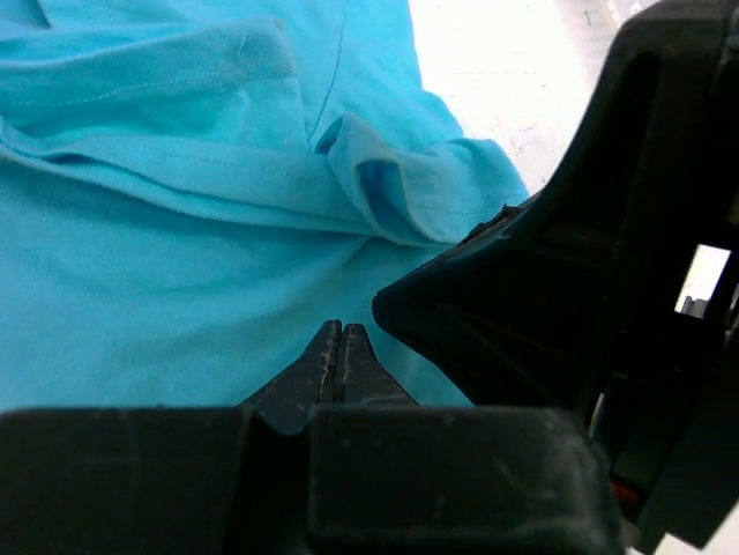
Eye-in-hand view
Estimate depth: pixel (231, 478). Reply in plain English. The range from the camera to pixel (231, 478) is 3.9 centimeters.
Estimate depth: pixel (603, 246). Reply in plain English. The range from the camera to pixel (603, 246) is 8.2 centimeters.
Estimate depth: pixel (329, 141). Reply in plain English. The range from the camera to pixel (329, 141) is 16.5 centimeters.
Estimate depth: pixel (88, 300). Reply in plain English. The range from the camera to pixel (88, 300) is 14.0 centimeters.
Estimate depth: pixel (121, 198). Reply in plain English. The range from the camera to pixel (121, 198) is 14.6 centimeters.
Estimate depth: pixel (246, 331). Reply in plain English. The range from the camera to pixel (246, 331) is 15.7 centimeters.
